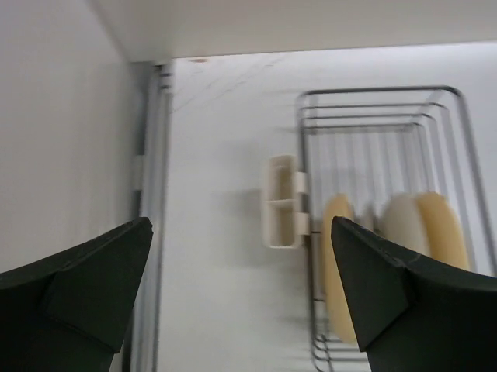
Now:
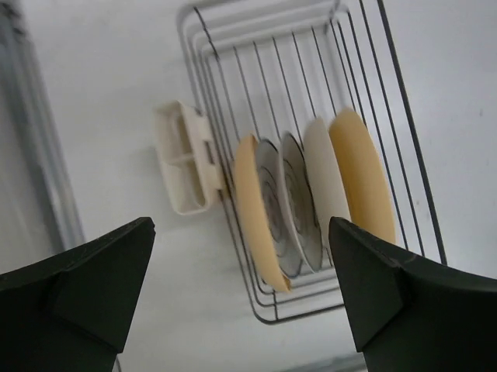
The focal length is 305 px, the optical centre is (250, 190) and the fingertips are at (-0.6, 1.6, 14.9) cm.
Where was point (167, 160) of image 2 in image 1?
[268, 200]
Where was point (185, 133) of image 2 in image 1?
[288, 182]
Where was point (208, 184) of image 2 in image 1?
[299, 227]
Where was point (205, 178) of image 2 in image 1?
[297, 221]
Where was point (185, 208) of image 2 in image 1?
[276, 243]
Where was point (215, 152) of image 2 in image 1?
[308, 204]
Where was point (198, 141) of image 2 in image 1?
[298, 191]
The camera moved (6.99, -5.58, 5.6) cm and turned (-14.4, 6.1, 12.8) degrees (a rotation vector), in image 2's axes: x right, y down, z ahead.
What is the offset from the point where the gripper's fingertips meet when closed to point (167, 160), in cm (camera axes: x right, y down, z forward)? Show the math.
Match in image 1: (268, 200)
Lens distortion: small
Corrected for the turn = (268, 200) rotated by (14.4, -6.1, -12.8) degrees = (229, 122)
Disparity in x = 229 − 167 = 62 px
Pixels from centre = 229 − 250 = -21 px
Depth = (focal length × move right − pixels from centre × move ahead) ÷ disparity = (305 × 6.99 − (-21) × 5.6) ÷ 62 = (2131.95 − (-117.6)) ÷ 62 = 2249.55 ÷ 62 = 36.3 cm
Right of the camera = (x − centre x) × depth ÷ focal length = (167 − 250) × 36.3 ÷ 305 = -9.9 cm
Down from the camera = (y − centre y) × depth ÷ focal length = (160 − 190) × 36.3 ÷ 305 = -3.6 cm
From the fingertips = (right, down, depth) − fingertips = (-9.9, -3.6, 36.3) − (-0.6, 1.6, 14.9) = (-9.3, -5.2, 21.4) cm
If I closed now, would that point be between the fingertips? no
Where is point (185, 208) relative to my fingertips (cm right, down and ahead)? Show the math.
Match in image 1: (276, 243)
Lens distortion: small
Corrected for the turn = (276, 243) rotated by (14.4, -6.1, -12.8) degrees = (246, 163)
Disparity in x = 246 − 185 = 61 px
Pixels from centre = 246 − 250 = -4 px
Depth = (focal length × move right − pixels from centre × move ahead) ÷ disparity = (305 × 6.99 − (-4) × 5.6) ÷ 61 = (2131.95 − (-22.4)) ÷ 61 = 2154.35 ÷ 61 = 35.3 cm
Right of the camera = (x − centre x) × depth ÷ focal length = (185 − 250) × 35.3 ÷ 305 = -7.5 cm
Down from the camera = (y − centre y) × depth ÷ focal length = (208 − 190) × 35.3 ÷ 305 = 2.1 cm
From the fingertips = (right, down, depth) − fingertips = (-7.5, 2.1, 35.3) − (-0.6, 1.6, 14.9) = (-6.9, 0.5, 20.4) cm
If I closed now, would that point be between the fingertips? no
